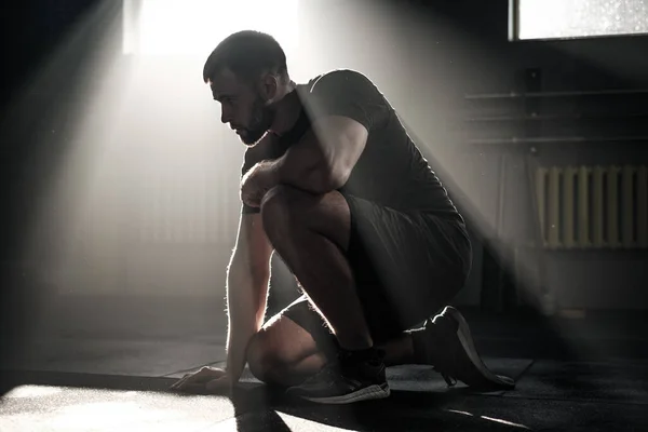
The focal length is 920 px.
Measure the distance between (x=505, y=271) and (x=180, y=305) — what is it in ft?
5.06

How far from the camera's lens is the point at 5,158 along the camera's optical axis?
5.06 metres

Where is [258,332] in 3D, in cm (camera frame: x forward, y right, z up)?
(190, -14, -24)

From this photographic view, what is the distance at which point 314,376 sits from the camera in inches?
70.4

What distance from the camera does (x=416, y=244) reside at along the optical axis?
183cm

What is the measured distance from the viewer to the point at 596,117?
4219 mm

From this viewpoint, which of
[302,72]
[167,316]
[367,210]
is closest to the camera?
[367,210]

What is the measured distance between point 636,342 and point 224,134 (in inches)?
103

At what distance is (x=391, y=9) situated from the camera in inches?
181

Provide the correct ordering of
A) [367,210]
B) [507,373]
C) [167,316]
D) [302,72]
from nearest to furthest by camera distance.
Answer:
[367,210] < [507,373] < [167,316] < [302,72]

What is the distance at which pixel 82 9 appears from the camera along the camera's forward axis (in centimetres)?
511

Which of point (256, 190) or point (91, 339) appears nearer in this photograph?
point (256, 190)

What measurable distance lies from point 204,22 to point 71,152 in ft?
3.34

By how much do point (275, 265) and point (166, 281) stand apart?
41.2 inches

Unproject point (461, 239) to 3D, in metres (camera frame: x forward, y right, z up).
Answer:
(1.90, 0.29, -0.05)

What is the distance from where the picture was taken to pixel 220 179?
4.87 m

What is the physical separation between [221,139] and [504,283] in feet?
5.57

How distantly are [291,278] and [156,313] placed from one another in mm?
678

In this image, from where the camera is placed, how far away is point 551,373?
2234 mm

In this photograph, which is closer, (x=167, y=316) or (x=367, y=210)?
(x=367, y=210)

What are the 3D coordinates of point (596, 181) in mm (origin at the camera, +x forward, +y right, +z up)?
(4203, 1252, 156)

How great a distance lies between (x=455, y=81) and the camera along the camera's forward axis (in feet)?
14.8

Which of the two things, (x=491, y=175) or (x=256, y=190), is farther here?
(x=491, y=175)
